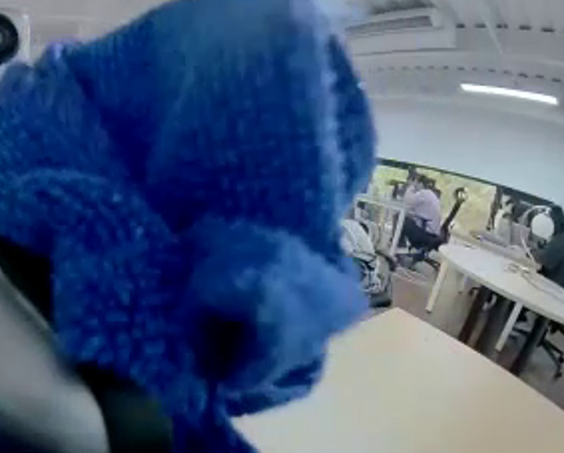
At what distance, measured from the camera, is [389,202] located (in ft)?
12.823

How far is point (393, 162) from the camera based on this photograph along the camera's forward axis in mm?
5475

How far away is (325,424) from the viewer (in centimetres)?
39.6

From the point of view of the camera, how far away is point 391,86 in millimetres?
4810

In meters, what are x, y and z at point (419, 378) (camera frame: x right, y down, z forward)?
(0.282, 0.267, 0.555)

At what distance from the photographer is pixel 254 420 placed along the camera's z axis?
0.374 meters

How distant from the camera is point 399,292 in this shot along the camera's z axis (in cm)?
297.8

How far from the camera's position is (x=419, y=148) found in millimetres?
5109

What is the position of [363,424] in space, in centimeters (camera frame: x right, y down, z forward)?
(14.3, 28.0, 41.1)

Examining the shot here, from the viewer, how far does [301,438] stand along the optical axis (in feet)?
1.187

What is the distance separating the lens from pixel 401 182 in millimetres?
4393

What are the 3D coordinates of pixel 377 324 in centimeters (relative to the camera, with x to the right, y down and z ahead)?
(24.1, 22.2, 74.1)
